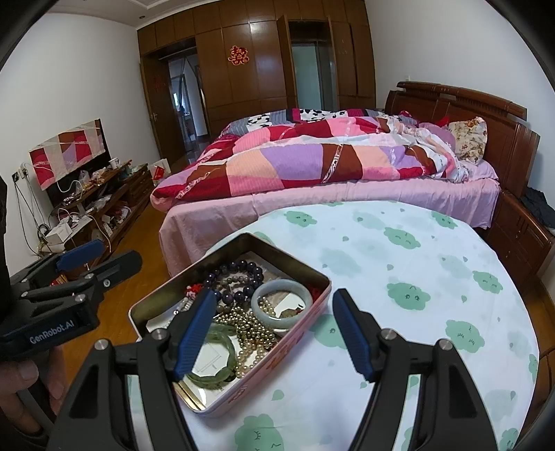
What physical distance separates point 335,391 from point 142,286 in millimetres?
1273

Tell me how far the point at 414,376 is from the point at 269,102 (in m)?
3.30

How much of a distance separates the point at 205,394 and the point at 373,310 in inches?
8.51

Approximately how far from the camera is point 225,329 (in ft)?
0.70

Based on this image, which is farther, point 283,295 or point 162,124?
point 162,124

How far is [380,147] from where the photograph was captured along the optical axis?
3.021 ft

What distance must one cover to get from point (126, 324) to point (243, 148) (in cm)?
111.8

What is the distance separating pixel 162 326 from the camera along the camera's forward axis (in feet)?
0.71

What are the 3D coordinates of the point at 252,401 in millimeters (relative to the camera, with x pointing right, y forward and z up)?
(-23, 154, -171)

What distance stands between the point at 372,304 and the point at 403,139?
3.848 feet

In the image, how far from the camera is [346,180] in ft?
2.83

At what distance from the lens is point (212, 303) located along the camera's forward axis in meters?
0.10

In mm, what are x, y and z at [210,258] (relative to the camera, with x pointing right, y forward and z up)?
(-88, 270, -43)

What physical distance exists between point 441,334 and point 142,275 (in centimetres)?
143.5

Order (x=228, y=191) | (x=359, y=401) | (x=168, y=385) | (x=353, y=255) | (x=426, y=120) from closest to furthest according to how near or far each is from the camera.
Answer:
(x=168, y=385), (x=359, y=401), (x=353, y=255), (x=228, y=191), (x=426, y=120)

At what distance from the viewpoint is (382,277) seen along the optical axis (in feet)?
0.89

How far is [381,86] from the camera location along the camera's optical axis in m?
2.46

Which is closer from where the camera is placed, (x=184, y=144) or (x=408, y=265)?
(x=408, y=265)

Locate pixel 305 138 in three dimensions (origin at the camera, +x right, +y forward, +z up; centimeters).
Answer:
(13.9, 97.4, 42.6)

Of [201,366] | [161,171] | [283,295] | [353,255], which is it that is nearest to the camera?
[201,366]

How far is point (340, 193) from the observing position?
813 mm

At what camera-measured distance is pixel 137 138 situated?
227.7cm

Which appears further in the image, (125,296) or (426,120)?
(426,120)
